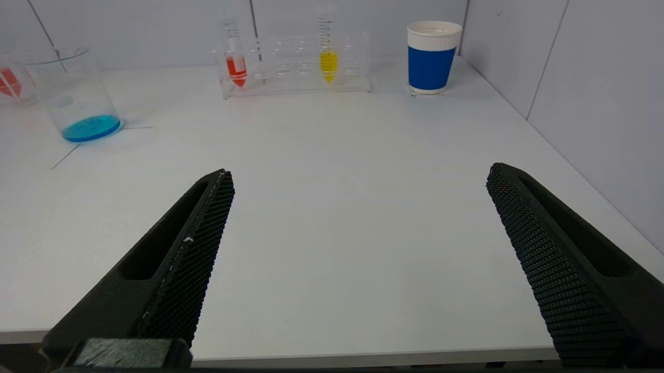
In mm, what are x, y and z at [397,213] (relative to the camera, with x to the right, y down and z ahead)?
(58, 21, 314)

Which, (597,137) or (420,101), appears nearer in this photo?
(597,137)

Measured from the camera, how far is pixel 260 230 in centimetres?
30.3

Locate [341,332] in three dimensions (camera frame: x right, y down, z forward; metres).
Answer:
(0.005, 0.094, 0.224)

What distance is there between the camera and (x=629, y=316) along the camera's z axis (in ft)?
0.213

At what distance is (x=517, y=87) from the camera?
46.4 cm

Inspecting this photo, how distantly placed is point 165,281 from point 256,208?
0.830ft

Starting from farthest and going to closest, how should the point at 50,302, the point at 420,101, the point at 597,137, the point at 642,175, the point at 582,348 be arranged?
the point at 420,101
the point at 597,137
the point at 642,175
the point at 50,302
the point at 582,348

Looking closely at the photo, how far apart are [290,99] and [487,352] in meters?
0.432

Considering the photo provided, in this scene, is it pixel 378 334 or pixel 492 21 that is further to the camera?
pixel 492 21

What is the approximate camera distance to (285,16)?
62.7 cm

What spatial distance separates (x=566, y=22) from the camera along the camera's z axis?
0.363 meters

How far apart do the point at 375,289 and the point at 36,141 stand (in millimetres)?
498

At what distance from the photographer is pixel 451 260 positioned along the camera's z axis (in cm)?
26.8

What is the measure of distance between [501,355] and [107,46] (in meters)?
0.806

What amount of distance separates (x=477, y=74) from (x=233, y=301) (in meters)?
0.539

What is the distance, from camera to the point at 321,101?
0.515m

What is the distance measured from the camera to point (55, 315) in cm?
24.2

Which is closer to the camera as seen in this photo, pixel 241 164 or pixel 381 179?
pixel 381 179

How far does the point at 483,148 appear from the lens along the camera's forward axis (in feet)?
1.295

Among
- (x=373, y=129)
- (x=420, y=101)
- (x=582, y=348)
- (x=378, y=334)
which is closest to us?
(x=582, y=348)

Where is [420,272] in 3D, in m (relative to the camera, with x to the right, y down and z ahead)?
(0.066, 0.063, 0.259)
